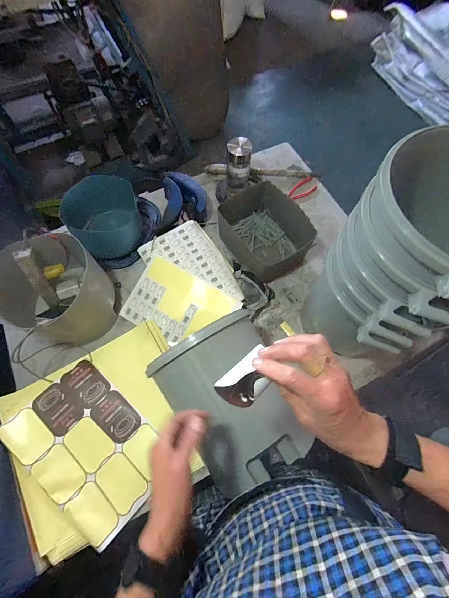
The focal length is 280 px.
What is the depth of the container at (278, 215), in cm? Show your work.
Opposite edges: (236, 193), (295, 268)
Physical span ≈ 27.0 cm
Apparent span = √((295 - 236)² + (268 - 193)²) = 95 px
Distance from the camera = focal length × physical span / apparent span = 280 × 27.0 / 95 = 79.6 cm
